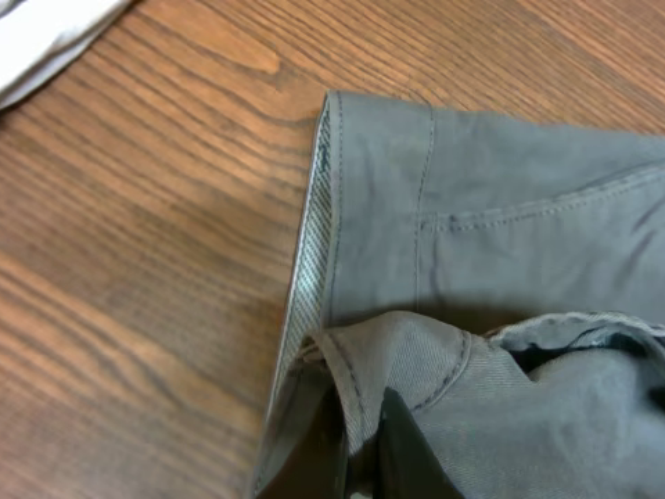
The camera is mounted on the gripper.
How much distance separates the camera from the point at (22, 394)?
[A] 164 millimetres
[B] 87 millimetres
Answer: A
What's the camera depth reading for the point at (13, 386)?
[A] 564 millimetres
[B] 164 millimetres
[C] 1045 millimetres
[D] 304 millimetres
Answer: B
Could you estimate how far the point at (592, 61) is from the camera?
[A] 205 millimetres
[B] 430 millimetres
Answer: A
What distance separates the point at (524, 75) from the camera?
[A] 200 millimetres
[B] 359 millimetres
[C] 642 millimetres
[D] 1149 millimetres
Answer: A
Is the camera more than 70 millimetres away from the point at (245, 402)?
[A] Yes
[B] No
Answer: A
Can you tell how far the point at (565, 205) is from the camera?
[A] 186 millimetres
[B] 108 millimetres
Answer: A
how far away is the point at (592, 61) from the point at (506, 204)
[A] 90 millimetres
[B] 20 millimetres
[C] 43 millimetres
[D] 10 millimetres
Answer: A
Depth estimate for the point at (506, 204), please.
[A] 184 millimetres
[B] 92 millimetres
[C] 369 millimetres
Answer: A
